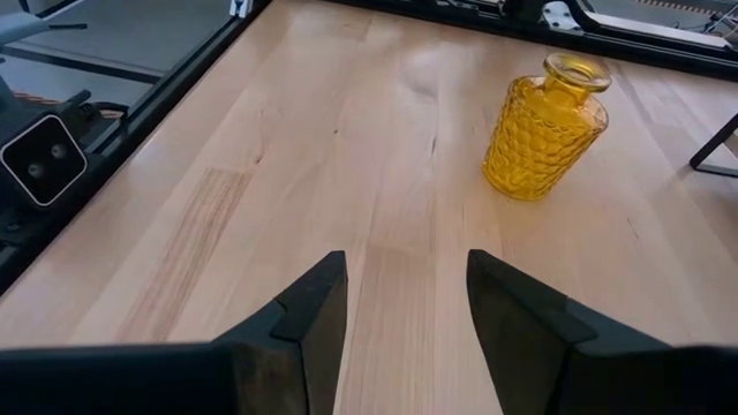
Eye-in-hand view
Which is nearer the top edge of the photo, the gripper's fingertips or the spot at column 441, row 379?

the gripper's fingertips

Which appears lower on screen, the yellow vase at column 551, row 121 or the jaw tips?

the jaw tips

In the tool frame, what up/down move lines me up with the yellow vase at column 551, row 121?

up by 0.023 meters

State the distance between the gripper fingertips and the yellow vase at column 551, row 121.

0.197 meters

